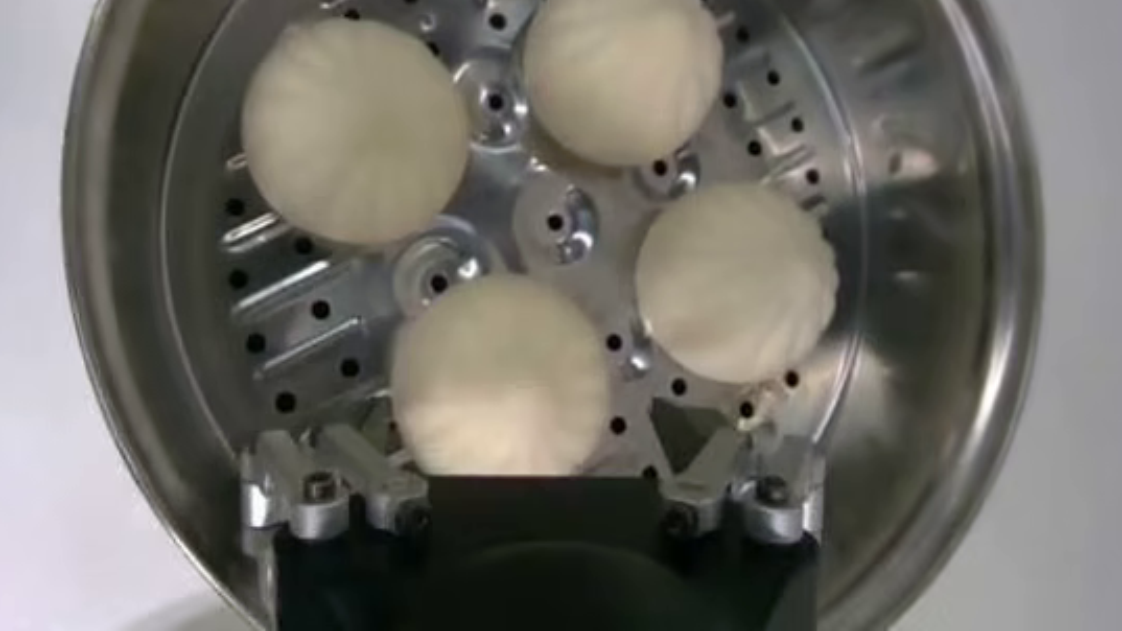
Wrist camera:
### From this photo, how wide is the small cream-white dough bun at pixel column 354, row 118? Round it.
around 7 cm

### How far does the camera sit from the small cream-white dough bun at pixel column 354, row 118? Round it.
around 20 cm

